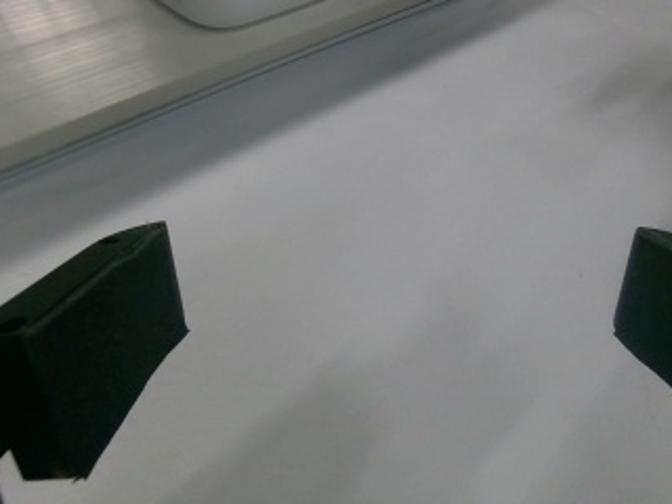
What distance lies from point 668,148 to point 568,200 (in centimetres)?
7.9

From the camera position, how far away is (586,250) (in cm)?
18.2

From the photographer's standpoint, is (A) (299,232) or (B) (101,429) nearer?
(B) (101,429)

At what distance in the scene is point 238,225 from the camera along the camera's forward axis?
0.185 m

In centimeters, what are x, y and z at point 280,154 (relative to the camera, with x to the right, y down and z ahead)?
(-2.5, -4.5, 21.0)

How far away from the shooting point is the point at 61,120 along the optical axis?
0.196 m

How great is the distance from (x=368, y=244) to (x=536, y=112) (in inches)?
5.15

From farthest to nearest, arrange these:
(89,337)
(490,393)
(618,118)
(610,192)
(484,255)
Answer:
1. (618,118)
2. (610,192)
3. (484,255)
4. (490,393)
5. (89,337)

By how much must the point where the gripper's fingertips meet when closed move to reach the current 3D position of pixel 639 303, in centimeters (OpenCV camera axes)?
(4.2, 0.8, -2.6)

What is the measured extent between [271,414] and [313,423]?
0.52 inches

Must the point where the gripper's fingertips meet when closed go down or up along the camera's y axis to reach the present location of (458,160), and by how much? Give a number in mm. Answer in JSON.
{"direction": "up", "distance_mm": 45}

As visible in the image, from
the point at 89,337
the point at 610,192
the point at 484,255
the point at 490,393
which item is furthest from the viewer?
the point at 610,192

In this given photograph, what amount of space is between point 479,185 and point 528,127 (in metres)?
0.055

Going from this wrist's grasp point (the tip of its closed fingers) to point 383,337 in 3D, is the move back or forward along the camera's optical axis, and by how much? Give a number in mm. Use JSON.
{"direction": "forward", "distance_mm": 47}

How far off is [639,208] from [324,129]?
15.1 cm

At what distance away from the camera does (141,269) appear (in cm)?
8.2

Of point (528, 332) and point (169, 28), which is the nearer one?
point (528, 332)

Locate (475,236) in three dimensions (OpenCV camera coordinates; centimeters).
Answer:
(5.8, -0.7, 18.5)

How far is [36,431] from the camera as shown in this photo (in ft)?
0.209

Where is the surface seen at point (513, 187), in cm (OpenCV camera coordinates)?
(8.1, -2.9, 20.2)

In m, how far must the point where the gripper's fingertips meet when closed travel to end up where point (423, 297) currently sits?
0.060

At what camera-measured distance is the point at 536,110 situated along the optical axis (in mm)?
238

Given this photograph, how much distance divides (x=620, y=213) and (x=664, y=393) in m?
0.084

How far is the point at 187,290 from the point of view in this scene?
16.7 centimetres

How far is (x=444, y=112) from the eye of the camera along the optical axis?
0.233 meters

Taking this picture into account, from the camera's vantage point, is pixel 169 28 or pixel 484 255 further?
pixel 169 28

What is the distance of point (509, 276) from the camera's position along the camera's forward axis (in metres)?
0.174
